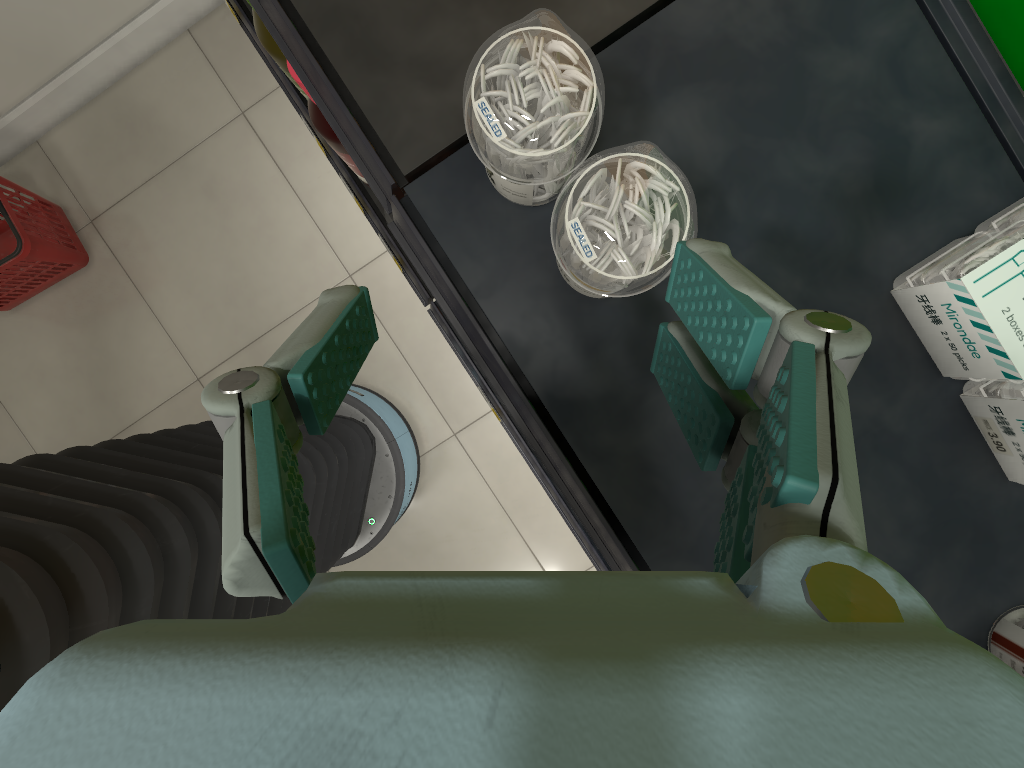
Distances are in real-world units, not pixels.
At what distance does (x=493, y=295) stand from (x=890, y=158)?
26.7cm

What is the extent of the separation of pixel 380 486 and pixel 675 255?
1.170 meters

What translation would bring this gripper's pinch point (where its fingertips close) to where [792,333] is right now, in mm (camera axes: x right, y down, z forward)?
(51, 7, -48)

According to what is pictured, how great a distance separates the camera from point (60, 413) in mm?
1446

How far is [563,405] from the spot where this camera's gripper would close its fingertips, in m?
0.171

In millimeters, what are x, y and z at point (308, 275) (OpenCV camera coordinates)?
(-646, -345, 1396)

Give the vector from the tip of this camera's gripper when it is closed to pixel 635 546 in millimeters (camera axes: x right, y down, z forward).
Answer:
(85, 131, 180)

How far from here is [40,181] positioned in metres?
1.405

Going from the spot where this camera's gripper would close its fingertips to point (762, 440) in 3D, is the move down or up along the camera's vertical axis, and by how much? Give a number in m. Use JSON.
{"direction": "down", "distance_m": 0.026}

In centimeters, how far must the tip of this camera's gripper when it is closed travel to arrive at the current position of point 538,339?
16.4

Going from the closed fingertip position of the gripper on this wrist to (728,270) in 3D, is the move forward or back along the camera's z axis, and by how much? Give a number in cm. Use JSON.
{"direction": "back", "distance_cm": 2.5}

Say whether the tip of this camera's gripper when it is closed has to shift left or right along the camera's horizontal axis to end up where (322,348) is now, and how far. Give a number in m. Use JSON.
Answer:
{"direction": "left", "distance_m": 0.047}

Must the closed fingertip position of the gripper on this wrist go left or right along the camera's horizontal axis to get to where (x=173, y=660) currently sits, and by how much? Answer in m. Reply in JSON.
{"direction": "left", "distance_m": 0.028}

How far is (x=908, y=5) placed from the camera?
0.899ft

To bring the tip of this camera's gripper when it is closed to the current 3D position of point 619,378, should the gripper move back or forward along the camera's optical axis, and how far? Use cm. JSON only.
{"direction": "forward", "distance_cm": 16.3}

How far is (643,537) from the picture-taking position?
0.298 m

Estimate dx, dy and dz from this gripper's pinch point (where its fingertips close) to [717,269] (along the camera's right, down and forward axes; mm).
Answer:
(48, -11, -23)

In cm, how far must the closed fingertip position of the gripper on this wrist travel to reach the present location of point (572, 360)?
16.8

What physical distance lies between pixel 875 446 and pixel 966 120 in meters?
0.213

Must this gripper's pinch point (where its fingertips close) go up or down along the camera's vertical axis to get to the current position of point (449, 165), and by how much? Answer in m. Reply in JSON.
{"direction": "up", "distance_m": 0.127}
